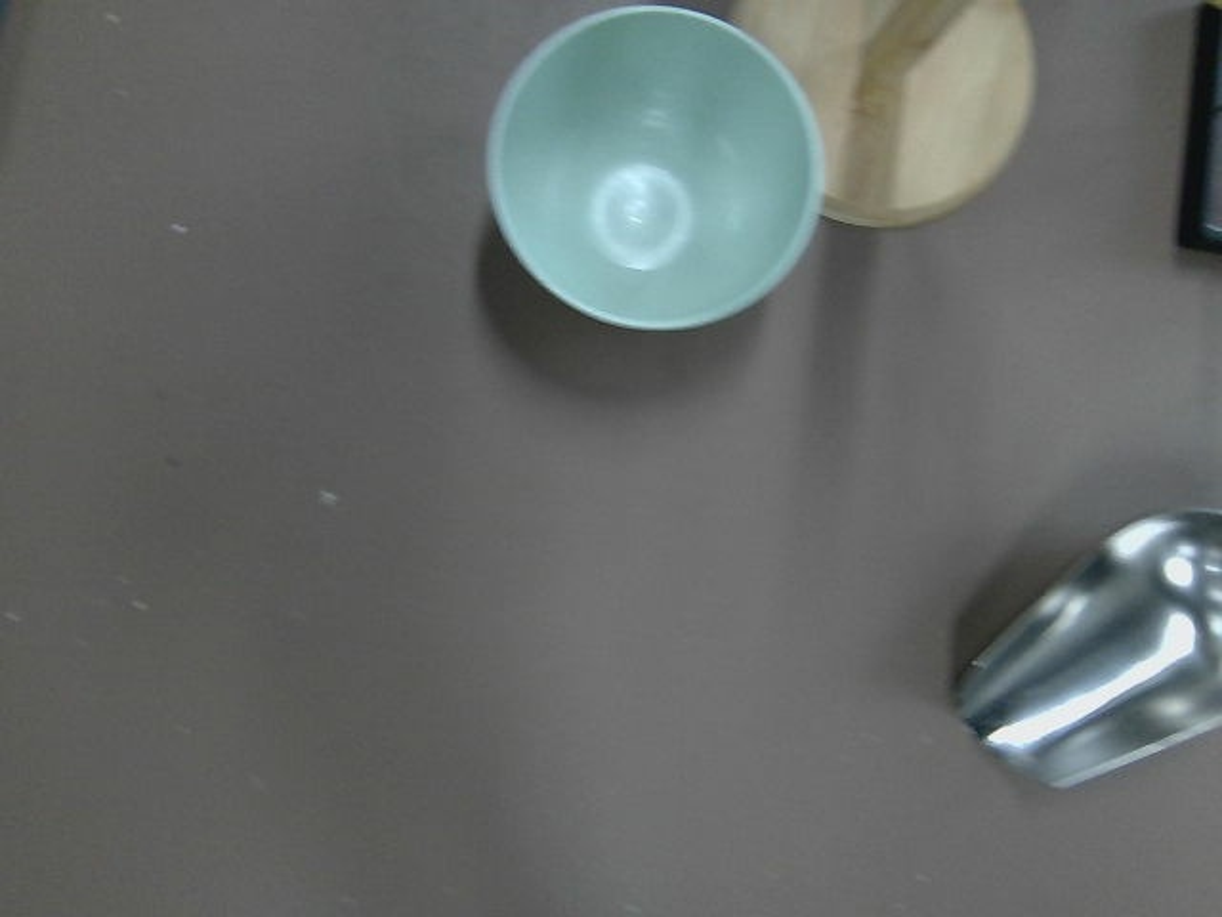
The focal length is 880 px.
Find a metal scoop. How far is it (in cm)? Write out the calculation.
Pixel: (1100, 679)
Edge pixels: (1073, 570), (1148, 754)
Size in the image = sqrt((1148 - 1073)**2 + (754 - 570)**2) = 199 px
Actual size ~ 9.3 cm
Distance from the camera = focal length * actual size / size in the image = 880 * 9.3 / 199 = 41.1 cm
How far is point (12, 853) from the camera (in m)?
0.37
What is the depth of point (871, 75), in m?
0.41
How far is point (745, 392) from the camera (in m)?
0.41
